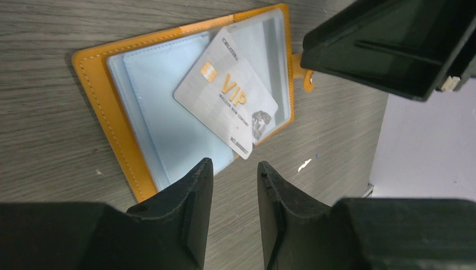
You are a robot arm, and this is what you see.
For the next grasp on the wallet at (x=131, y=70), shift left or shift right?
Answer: left
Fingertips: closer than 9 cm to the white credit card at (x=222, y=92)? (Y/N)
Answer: Y
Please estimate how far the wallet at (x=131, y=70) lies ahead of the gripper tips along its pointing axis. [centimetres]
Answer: 1.8
